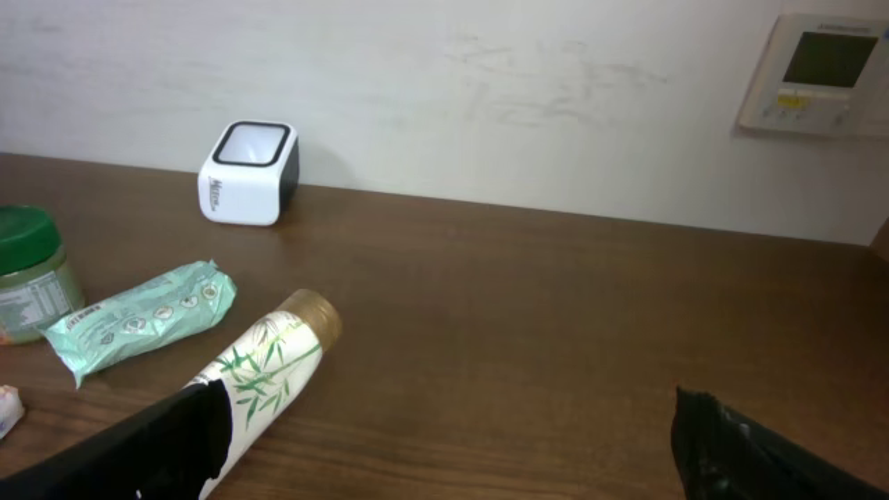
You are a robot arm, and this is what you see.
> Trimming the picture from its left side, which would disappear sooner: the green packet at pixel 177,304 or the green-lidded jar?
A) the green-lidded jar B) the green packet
A) the green-lidded jar
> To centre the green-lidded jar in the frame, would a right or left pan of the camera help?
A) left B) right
A) left
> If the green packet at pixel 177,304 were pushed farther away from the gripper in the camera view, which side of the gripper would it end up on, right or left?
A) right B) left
B) left
